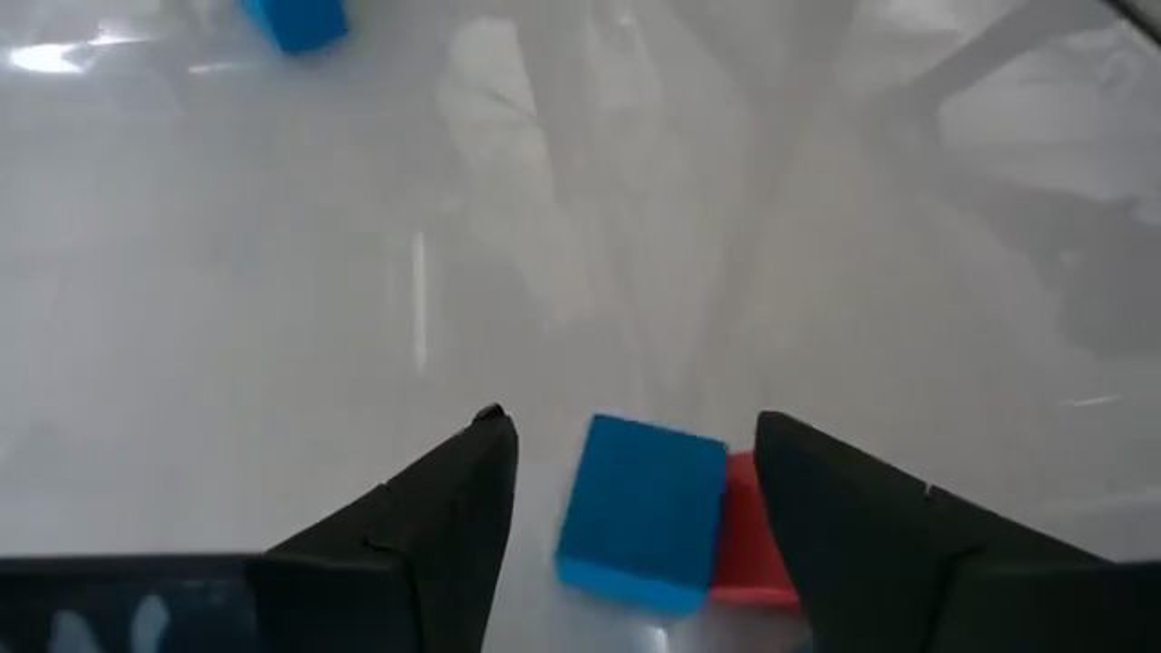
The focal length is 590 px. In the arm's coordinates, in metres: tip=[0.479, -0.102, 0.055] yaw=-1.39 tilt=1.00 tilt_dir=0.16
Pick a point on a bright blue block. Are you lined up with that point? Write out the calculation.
Bright blue block: at (634, 508)
Spot straight below the gripper: (635, 459)
Error right in the picture ≈ -0.001 m
Error up in the picture ≈ -0.010 m
Picture right, in the arm's axes = (cos(yaw), sin(yaw)) = (cos(-1.39), sin(-1.39)) = (0.180, -0.984)
Picture up, in the arm's axes = (-sin(yaw), cos(yaw)) = (0.984, 0.180)
Move = error right × picture right + error up × picture up = -0.001 × (0.180, -0.984) + (-0.010) × (0.984, 0.180) = (-0.010, -0.001) m
Target = tip + move = (0.479, -0.102) + (-0.010, -0.001) = (0.469, -0.103) m
Distance to move = √((-0.010)² + (-0.001)²) = 0.010 m
Lined up (within 0.02 m)? 0.010 < 0.02, so yes
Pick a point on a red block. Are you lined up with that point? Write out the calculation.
Red block: at (753, 555)
Spot straight below the gripper: (635, 459)
Error right in the picture ≈ 0.025 m
Error up in the picture ≈ -0.016 m
Picture right, in the arm's axes = (cos(yaw), sin(yaw)) = (cos(-1.39), sin(-1.39)) = (0.180, -0.984)
Picture up, in the arm's axes = (-sin(yaw), cos(yaw)) = (0.984, 0.180)
Move = error right × picture right + error up × picture up = 0.025 × (0.180, -0.984) + (-0.016) × (0.984, 0.180) = (-0.011, -0.027) m
Target = tip + move = (0.479, -0.102) + (-0.011, -0.027) = (0.468, -0.129) m
Distance to move = √((-0.011)² + (-0.027)²) = 0.029 m
Lined up (within 0.02 m)? 0.029 ≥ 0.02, so no
